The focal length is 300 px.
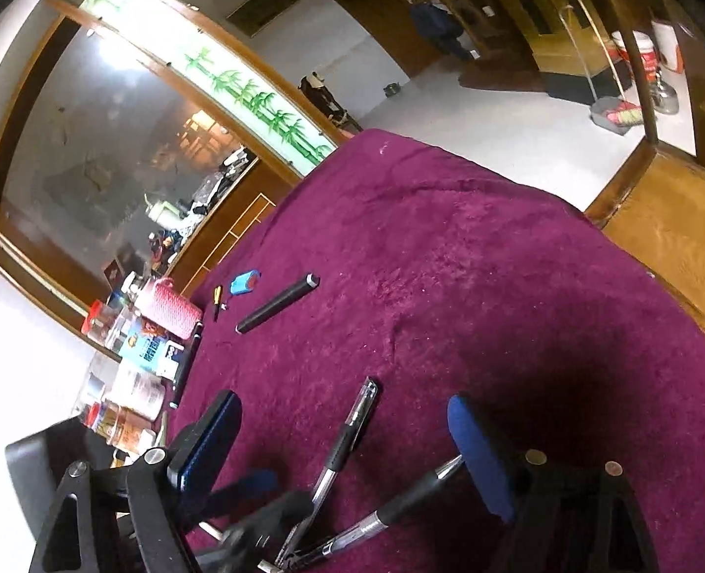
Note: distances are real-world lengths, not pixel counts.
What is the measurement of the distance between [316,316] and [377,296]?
73 millimetres

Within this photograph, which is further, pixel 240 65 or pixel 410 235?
pixel 240 65

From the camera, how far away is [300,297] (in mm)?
323

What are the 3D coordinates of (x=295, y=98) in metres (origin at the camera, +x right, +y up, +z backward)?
(-0.211, 0.731, -0.991)

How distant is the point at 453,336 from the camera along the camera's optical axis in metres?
0.167

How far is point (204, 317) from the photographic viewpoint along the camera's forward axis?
1.854 feet

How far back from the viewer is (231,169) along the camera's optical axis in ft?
3.596

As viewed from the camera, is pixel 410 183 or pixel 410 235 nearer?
pixel 410 235

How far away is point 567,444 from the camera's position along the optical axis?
89mm

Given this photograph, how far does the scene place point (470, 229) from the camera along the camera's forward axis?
0.201 meters

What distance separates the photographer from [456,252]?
0.203m

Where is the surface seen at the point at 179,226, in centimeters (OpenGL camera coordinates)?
(-74.8, 27.3, -114.8)

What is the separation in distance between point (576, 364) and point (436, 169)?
22.7 cm

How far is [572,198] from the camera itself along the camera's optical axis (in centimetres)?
98.2

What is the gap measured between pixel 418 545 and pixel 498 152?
1823 mm

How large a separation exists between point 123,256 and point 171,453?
1.686 m

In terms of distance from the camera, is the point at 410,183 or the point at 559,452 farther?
the point at 410,183

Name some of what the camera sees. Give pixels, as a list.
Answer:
- wooden chair (678, 226)
